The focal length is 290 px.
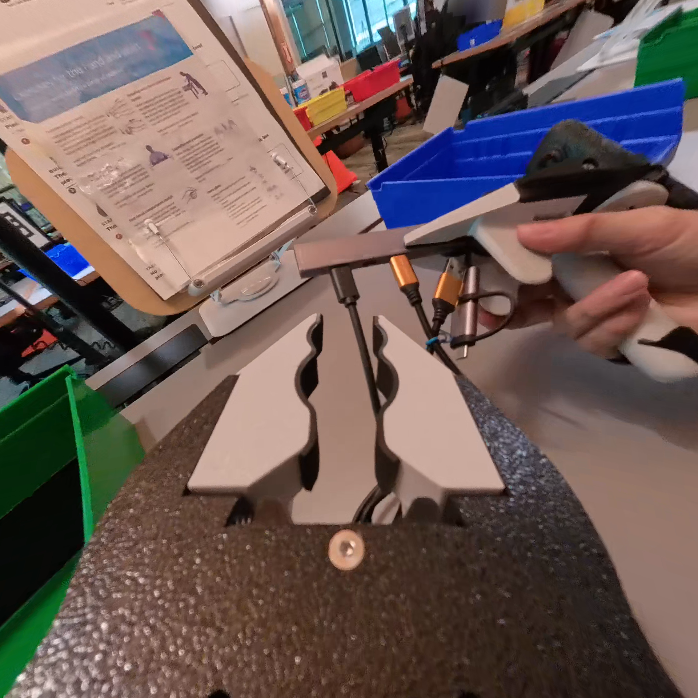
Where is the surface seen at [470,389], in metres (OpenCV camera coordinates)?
(0.038, 0.013, 0.091)

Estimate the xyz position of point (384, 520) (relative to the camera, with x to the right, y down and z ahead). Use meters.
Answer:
(0.025, 0.122, 0.208)

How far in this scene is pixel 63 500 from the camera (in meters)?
0.248

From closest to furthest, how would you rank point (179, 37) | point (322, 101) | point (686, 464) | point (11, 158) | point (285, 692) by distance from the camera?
point (285, 692)
point (686, 464)
point (11, 158)
point (179, 37)
point (322, 101)

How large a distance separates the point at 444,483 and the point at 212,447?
0.182ft

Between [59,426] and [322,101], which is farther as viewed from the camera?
[322,101]

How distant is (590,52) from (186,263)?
1.437m

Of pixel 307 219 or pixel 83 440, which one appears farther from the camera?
pixel 307 219

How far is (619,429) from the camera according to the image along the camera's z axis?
0.198 meters

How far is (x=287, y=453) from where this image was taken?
0.230 ft

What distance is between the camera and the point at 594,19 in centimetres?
265.0

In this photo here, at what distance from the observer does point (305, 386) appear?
0.322ft

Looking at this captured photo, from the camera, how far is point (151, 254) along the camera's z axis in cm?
35.5

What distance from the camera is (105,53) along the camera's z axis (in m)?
0.342

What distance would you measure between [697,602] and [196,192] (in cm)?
53.9

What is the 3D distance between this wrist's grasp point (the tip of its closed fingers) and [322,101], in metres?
2.073

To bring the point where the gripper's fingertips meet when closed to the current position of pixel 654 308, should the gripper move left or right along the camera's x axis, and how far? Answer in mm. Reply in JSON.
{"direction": "right", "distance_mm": 159}

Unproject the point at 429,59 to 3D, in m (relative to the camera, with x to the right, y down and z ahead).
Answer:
(0.788, -2.832, 2.864)

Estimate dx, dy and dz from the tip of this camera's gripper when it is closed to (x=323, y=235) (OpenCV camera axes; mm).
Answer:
(-56, -227, 473)

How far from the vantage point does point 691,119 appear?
45.4cm

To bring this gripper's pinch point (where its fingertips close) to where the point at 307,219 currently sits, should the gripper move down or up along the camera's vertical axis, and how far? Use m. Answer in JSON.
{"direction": "up", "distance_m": 0.172}

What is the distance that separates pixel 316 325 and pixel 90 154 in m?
0.410

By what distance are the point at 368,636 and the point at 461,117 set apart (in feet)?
13.602

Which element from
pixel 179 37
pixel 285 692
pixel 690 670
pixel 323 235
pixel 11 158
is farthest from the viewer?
pixel 323 235

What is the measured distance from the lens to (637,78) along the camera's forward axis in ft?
1.727

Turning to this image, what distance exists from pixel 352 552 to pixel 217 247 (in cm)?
40.5

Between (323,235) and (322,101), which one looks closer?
(323,235)
